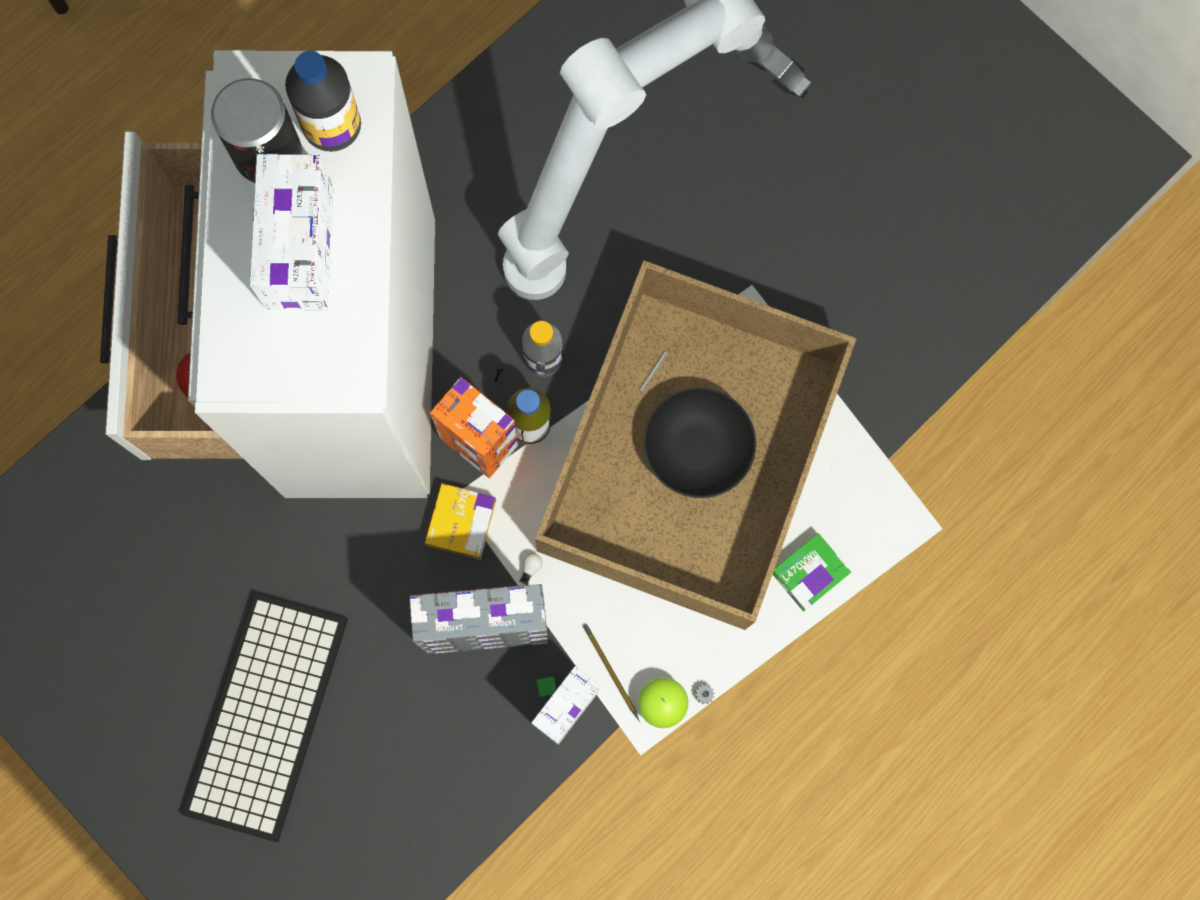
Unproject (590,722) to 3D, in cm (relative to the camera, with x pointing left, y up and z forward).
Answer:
(1.3, -36.2, 202.8)

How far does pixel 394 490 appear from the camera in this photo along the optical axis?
2.028 m

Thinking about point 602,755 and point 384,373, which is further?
point 602,755

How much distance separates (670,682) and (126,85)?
69.65 inches

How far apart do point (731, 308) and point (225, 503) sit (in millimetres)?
736

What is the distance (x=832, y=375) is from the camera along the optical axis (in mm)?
2087

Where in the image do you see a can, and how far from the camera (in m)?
(253,123), 1.529 m

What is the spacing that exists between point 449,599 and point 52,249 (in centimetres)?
150.7

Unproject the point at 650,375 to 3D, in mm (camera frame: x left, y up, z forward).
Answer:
(-70, 103, 2117)

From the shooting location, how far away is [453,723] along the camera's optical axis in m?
2.024

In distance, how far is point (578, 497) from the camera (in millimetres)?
2085

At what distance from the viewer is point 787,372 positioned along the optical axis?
6.979 ft

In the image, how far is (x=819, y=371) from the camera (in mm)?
2128

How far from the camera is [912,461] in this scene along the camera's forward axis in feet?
9.475

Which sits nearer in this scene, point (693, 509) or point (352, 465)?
point (352, 465)

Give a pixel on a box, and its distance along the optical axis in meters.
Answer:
(811, 572), 2.045 meters

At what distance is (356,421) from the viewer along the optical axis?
1.622 meters

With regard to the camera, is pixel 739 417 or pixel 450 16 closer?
pixel 739 417

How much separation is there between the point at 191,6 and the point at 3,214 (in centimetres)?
55.4
